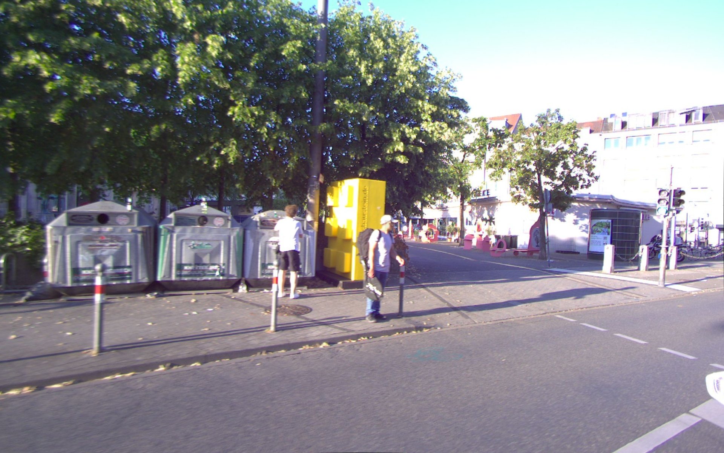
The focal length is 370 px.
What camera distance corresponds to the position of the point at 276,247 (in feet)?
23.4

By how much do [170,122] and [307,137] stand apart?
303 cm

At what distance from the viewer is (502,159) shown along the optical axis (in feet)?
71.1

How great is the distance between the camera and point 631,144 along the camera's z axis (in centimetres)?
5560

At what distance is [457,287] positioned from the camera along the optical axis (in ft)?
29.6

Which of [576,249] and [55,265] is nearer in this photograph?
[55,265]

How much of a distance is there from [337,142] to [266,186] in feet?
6.91

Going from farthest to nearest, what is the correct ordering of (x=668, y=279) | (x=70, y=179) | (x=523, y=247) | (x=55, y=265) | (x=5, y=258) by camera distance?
(x=523, y=247), (x=668, y=279), (x=70, y=179), (x=5, y=258), (x=55, y=265)

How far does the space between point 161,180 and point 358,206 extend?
15.7 ft

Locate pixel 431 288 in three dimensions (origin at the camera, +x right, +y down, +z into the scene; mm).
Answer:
(1557, 1321, 8616)

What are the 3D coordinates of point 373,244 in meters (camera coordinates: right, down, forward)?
(0.14, 0.24, 5.97)

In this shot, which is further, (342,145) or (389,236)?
(342,145)

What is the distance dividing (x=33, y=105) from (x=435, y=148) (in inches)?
355

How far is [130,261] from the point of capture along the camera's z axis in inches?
255

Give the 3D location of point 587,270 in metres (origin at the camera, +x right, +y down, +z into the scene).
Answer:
(8.20, 1.47, 13.69)

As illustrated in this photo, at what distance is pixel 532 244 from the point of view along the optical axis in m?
21.6

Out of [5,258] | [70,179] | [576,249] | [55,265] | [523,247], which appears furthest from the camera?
[576,249]

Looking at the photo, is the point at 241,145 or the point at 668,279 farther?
the point at 668,279

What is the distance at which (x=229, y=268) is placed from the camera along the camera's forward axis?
722cm

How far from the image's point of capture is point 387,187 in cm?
1022

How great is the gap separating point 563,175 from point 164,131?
18.9 metres

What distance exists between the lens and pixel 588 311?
7.33m

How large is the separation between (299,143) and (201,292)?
3.86 m
